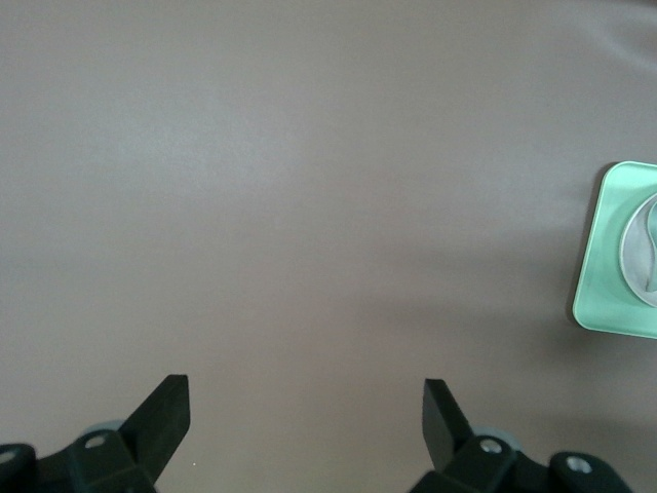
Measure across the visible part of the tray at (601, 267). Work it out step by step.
True span ≈ 26.5 cm
Edges: (613, 165), (613, 333)
Span in the image = 333 - 165 = 168 px
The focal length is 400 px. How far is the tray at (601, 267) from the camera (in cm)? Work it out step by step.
Depth = focal length * true span / span in the image = 400 * 26.5 / 168 = 63.1 cm
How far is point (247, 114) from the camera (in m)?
0.592
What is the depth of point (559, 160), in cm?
60.5
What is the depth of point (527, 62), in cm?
58.7
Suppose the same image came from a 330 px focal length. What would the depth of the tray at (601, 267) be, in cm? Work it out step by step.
Depth = focal length * true span / span in the image = 330 * 26.5 / 168 = 52.1 cm
